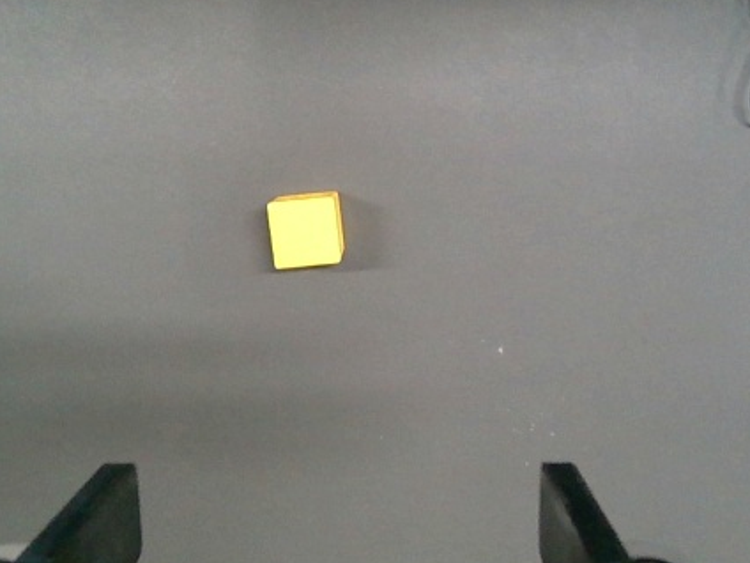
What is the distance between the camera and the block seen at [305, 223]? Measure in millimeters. It's 504 mm away.
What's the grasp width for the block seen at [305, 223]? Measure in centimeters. I'd say 5.2 cm.
